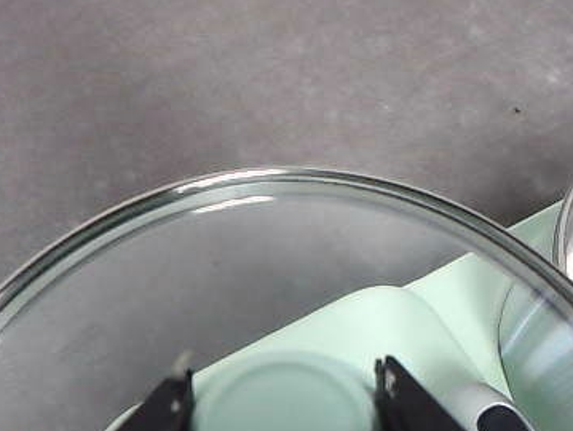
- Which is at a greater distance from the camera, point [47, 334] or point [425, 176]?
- point [425, 176]
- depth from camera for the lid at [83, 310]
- About 0.169 m from the camera.
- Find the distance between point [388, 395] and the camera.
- The depth is 0.106 m.
